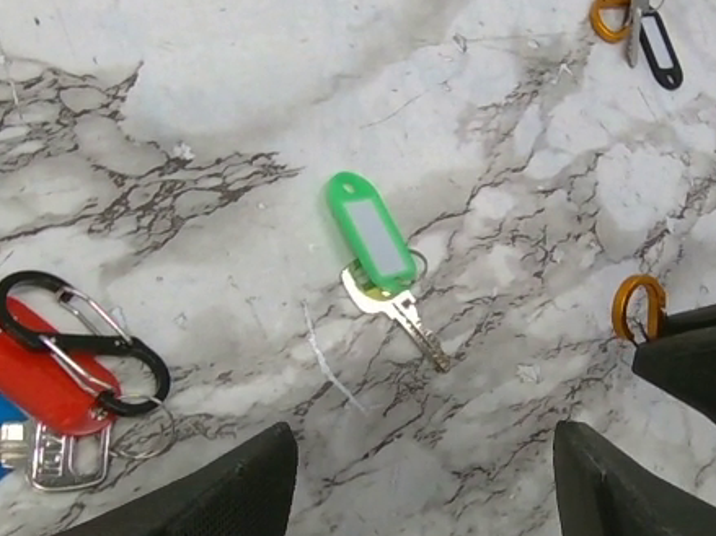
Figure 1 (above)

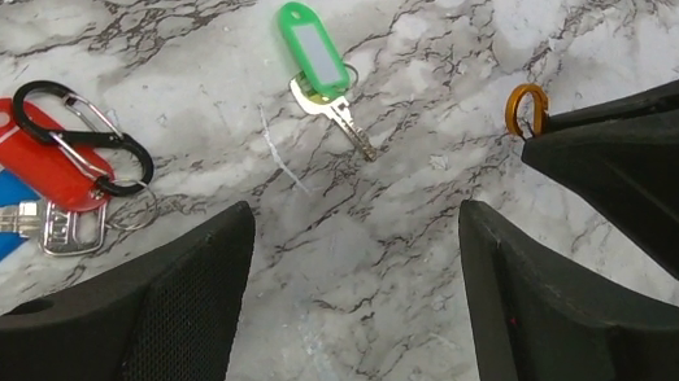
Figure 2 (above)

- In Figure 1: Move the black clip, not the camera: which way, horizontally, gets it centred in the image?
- Right
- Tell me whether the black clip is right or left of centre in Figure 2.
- Left
